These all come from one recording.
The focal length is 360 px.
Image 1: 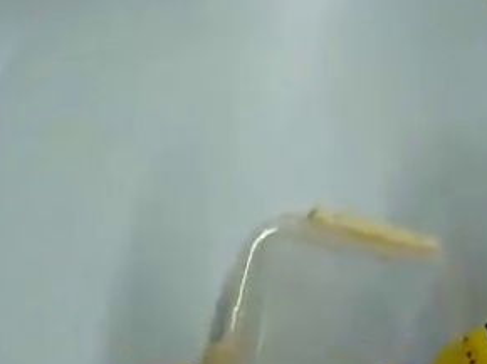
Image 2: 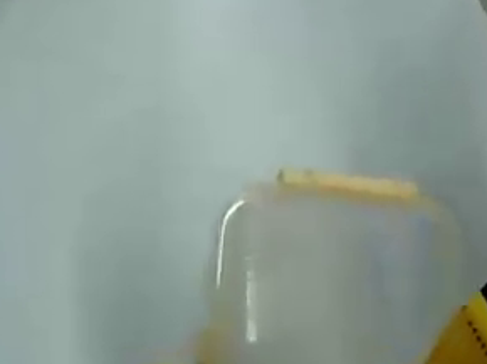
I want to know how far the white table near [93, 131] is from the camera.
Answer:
~21.4 cm
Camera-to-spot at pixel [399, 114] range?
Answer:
~24.4 cm
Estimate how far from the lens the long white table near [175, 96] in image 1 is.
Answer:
~25.2 cm
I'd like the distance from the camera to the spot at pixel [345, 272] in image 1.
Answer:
~20.7 cm
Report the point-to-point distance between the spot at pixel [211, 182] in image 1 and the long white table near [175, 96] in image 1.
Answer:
~7.4 cm
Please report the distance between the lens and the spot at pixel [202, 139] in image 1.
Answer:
~23.8 cm
